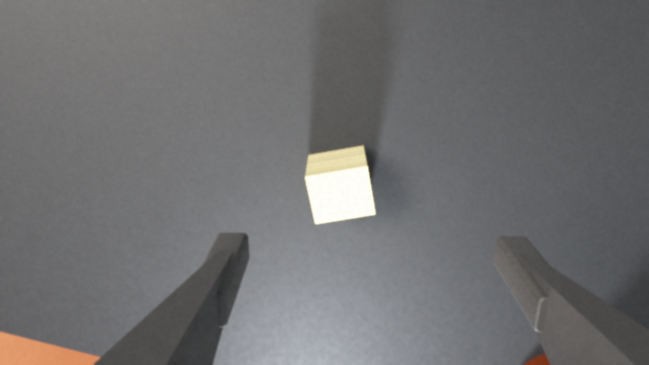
Measure the straight-line distance from the block at pixel (339, 185) to the spot at (417, 51).

Around 0.103m.

What's the depth to the block at pixel (339, 185)?

Around 0.307m.

Which is the far one, the spot at (457, 158) or the spot at (358, 363)?

The spot at (358, 363).

